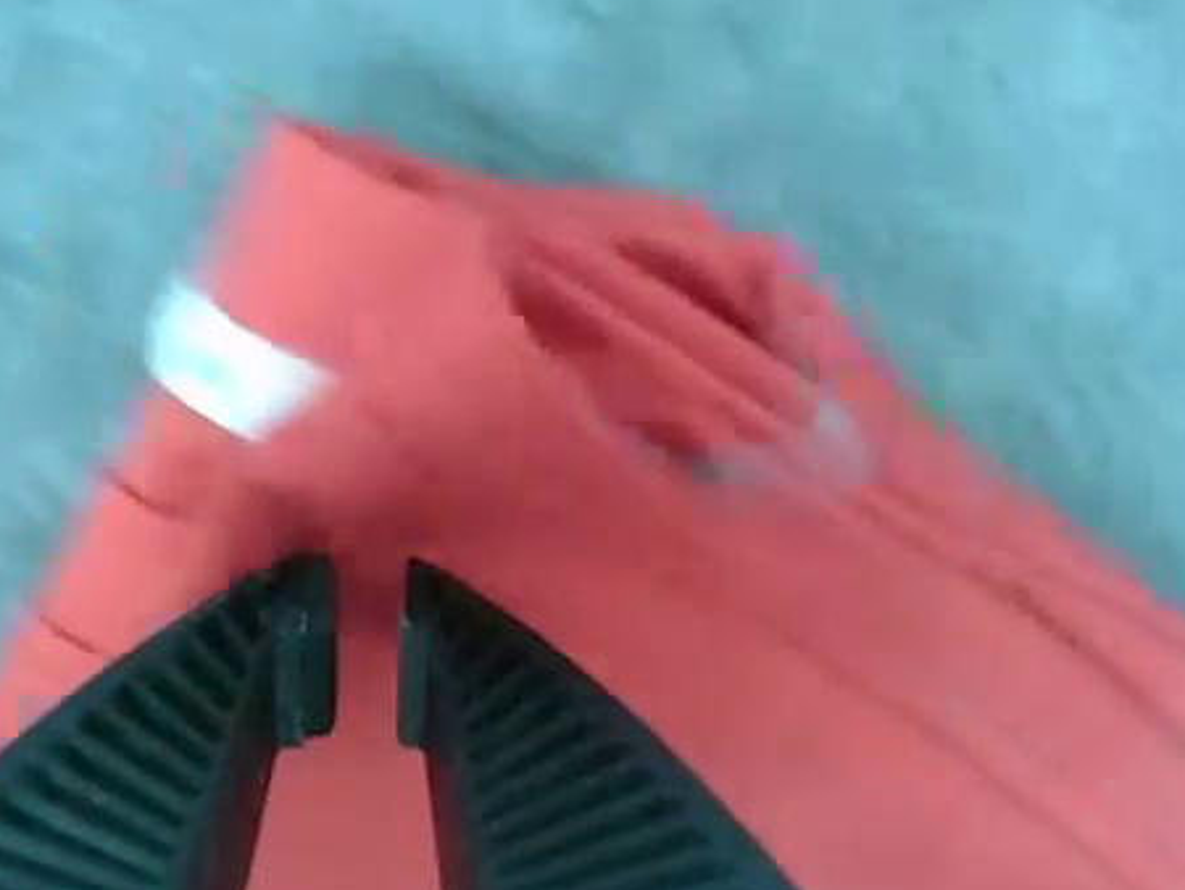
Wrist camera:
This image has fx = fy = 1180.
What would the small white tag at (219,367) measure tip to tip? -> 0.019 m
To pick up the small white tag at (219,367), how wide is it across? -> 0.011 m
